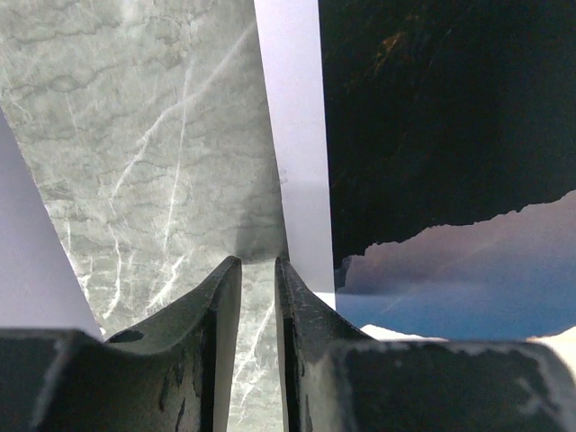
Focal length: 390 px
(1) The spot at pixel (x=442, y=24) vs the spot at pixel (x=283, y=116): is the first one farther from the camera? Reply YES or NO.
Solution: NO
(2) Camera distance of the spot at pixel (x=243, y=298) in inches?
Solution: 6.5 inches
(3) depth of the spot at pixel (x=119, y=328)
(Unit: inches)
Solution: 7.7 inches
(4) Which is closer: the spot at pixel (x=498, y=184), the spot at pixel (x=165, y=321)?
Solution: the spot at pixel (x=165, y=321)
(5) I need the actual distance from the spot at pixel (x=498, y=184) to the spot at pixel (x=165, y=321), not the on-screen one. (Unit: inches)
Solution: 3.9 inches
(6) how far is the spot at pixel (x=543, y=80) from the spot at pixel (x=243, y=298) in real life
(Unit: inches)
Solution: 5.0 inches
